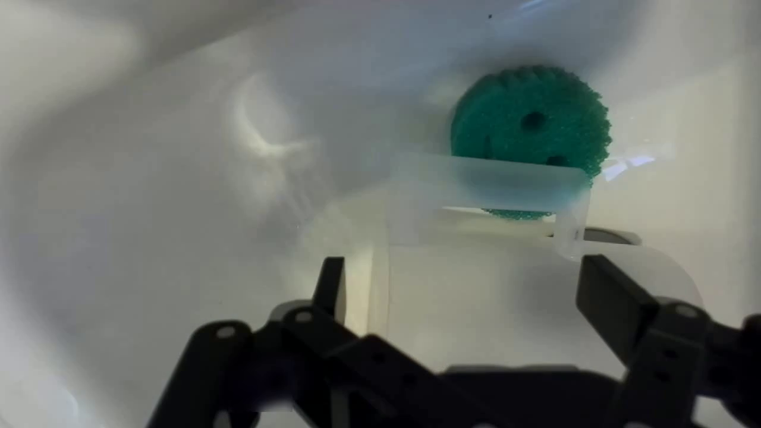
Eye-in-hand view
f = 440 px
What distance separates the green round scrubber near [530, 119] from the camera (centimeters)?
26.8
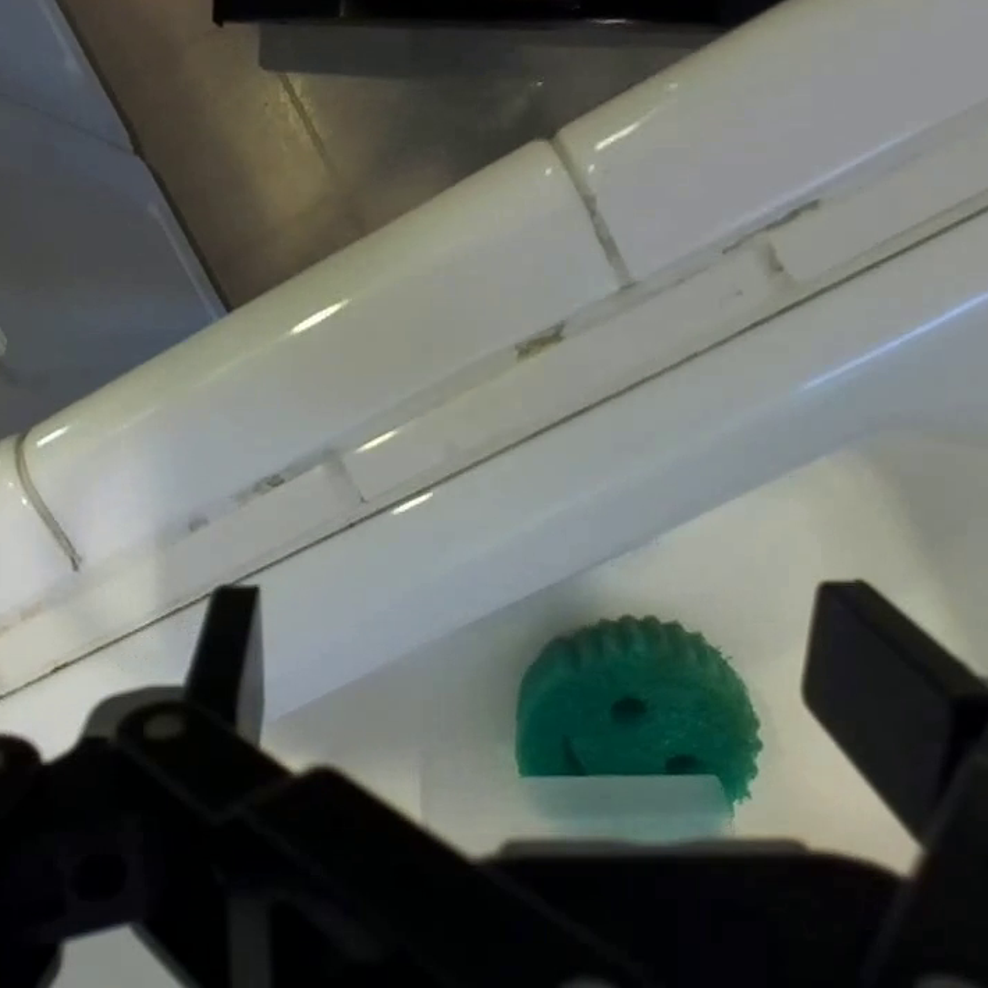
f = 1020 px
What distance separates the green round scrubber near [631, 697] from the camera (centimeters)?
42.2
